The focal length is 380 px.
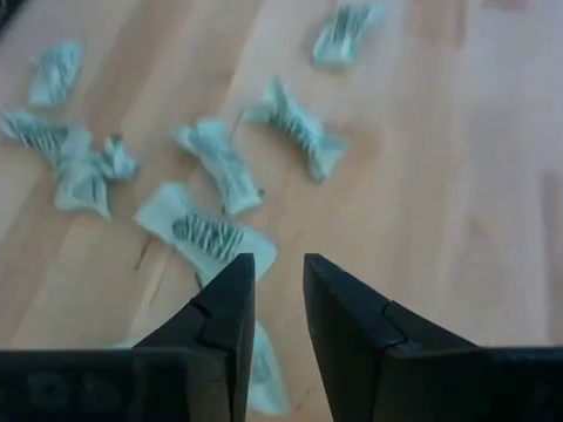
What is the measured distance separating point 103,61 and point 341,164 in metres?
0.146

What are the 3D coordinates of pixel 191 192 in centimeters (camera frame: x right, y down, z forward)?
(-4.4, -0.9, 18.3)

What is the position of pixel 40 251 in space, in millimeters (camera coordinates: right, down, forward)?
(-107, 18, 161)

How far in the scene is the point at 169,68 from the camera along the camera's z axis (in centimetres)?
21.4

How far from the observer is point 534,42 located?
0.261 metres

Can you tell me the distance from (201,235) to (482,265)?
13.3 centimetres

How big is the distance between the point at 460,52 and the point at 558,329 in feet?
0.554

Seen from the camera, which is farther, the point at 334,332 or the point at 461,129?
the point at 461,129

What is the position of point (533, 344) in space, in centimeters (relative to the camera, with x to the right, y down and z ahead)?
(10.9, 5.8, 17.5)

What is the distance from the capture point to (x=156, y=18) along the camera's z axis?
0.752 feet

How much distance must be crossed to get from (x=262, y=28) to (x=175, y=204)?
0.133 metres

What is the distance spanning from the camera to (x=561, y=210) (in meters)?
0.207

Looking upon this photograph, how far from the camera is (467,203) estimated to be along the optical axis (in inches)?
7.93

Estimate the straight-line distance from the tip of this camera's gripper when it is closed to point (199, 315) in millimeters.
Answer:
44

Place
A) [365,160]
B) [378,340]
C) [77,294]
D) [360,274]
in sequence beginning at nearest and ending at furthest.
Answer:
[378,340] → [77,294] → [360,274] → [365,160]

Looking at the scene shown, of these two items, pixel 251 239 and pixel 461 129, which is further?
pixel 461 129

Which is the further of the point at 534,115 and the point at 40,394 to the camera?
the point at 534,115

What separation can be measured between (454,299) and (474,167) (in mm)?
76

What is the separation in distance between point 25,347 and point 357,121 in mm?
191

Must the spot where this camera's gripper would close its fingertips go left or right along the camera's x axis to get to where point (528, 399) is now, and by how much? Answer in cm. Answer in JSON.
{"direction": "right", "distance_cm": 2.3}

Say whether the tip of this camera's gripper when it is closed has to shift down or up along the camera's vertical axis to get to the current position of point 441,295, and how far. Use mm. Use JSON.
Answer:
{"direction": "down", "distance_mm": 20}

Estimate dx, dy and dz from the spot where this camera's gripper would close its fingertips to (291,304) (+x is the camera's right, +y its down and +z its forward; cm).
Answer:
(0.2, 2.2, 5.7)

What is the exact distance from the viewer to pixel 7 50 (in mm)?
204

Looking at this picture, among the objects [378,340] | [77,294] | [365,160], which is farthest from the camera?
[365,160]

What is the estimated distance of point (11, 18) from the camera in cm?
21.4

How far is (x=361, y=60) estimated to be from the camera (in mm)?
235

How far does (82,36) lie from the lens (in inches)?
8.49
